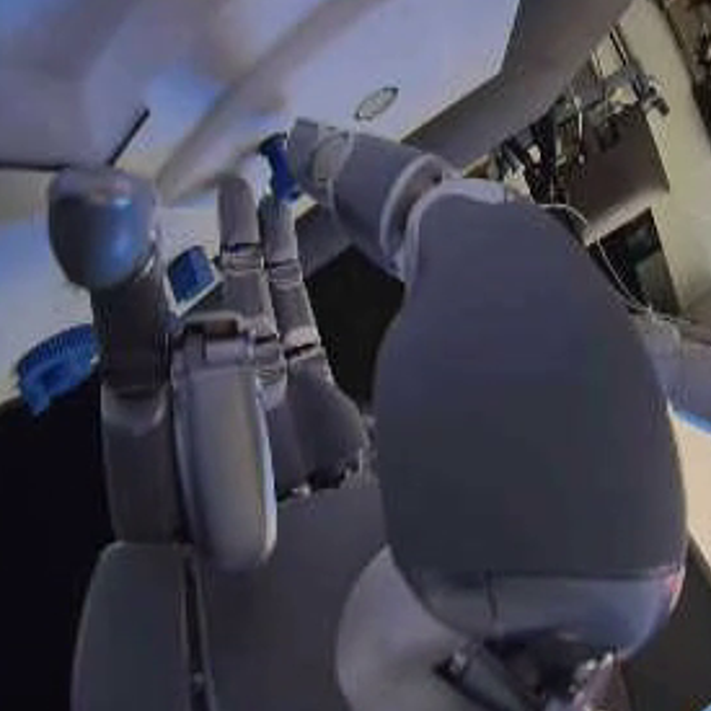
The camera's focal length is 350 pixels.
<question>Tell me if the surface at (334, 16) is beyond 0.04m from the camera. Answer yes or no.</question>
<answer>Yes</answer>
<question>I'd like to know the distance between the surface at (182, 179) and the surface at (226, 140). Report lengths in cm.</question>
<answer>It's about 2.2cm.</answer>
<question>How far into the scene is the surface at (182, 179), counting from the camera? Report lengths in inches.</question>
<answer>That's 4.4in.</answer>
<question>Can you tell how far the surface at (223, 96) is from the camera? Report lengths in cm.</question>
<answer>I'd estimate 8.4cm.</answer>
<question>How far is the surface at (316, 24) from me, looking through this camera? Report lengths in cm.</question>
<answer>Approximately 7.7cm.</answer>
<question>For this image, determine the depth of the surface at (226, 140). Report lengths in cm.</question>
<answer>Around 10.4cm.</answer>
